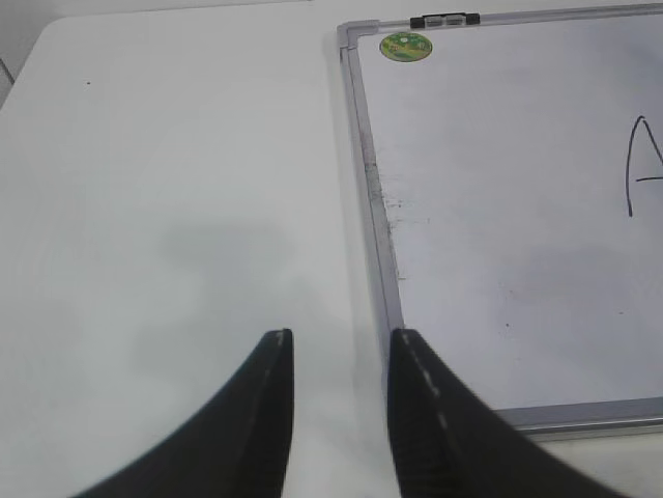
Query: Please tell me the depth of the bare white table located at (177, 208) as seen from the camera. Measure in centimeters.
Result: Roughly 40.9 centimeters from the viewpoint.
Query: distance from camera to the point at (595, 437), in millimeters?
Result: I'd say 291 millimeters.
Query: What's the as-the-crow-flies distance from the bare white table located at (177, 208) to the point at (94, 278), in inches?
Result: They're about 3.2 inches apart.
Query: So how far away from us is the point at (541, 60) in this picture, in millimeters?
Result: The camera is 507 millimeters from the point at (541, 60).
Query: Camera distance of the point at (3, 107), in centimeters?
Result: Its depth is about 50.1 centimeters.
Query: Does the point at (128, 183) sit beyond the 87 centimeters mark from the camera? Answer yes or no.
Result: No
